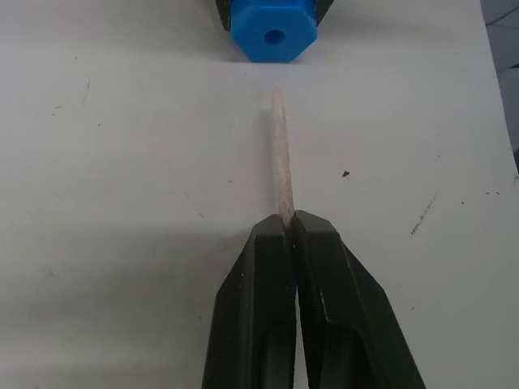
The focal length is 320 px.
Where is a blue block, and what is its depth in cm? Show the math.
Position in the image: (272, 30)
Opposite edges: (230, 31), (316, 31)
Size in the image = 316 - 230 = 86 px
Physical size ≈ 3.0 cm
Distance from the camera = focal length · physical size / size in the image = 320 · 3.0 / 86 = 11.2 cm
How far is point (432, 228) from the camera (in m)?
0.116
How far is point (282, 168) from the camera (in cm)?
11.1
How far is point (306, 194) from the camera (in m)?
0.114
